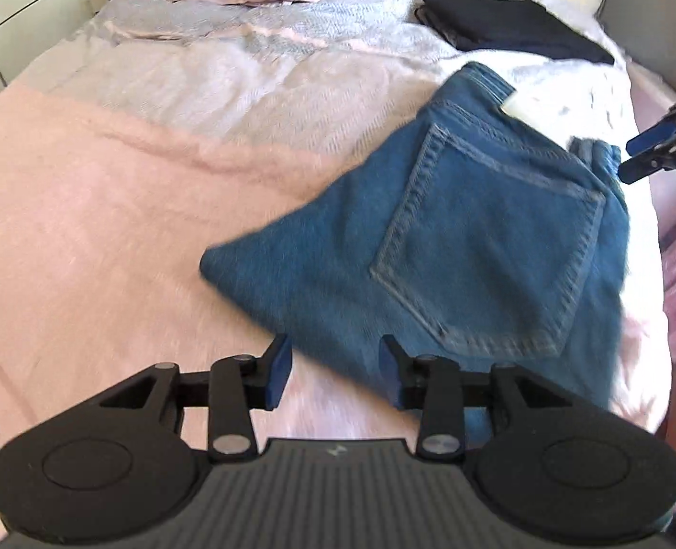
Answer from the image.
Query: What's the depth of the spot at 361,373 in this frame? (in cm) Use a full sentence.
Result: The spot at 361,373 sits 20.5 centimeters from the camera.
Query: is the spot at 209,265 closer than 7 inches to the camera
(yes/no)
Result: no
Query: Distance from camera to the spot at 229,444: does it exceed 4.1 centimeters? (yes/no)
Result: yes
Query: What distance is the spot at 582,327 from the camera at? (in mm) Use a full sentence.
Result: In this image, the depth of the spot at 582,327 is roughly 195 millimeters.
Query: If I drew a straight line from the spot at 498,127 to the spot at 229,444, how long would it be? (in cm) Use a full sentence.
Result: Between the spot at 498,127 and the spot at 229,444, the distance is 32.9 centimeters.
